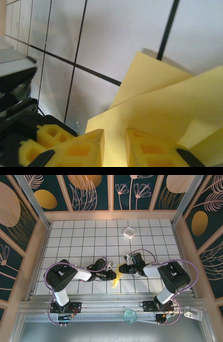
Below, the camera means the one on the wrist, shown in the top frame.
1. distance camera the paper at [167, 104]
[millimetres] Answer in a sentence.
The paper at [167, 104] sits 75 mm from the camera.
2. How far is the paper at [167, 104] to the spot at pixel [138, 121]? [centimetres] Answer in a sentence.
Taking depth into account, the paper at [167, 104] and the spot at pixel [138, 121] are 2.1 cm apart.
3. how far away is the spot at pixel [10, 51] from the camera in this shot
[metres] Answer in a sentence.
Looking through the camera, the spot at pixel [10, 51] is about 0.099 m away.
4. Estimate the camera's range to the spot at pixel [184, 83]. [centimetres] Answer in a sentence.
From the viewpoint of this photo, the spot at pixel [184, 83] is 7.0 cm away.
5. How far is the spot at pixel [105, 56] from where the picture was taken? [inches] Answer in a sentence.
The estimated depth of the spot at pixel [105, 56] from the camera is 4.9 in.
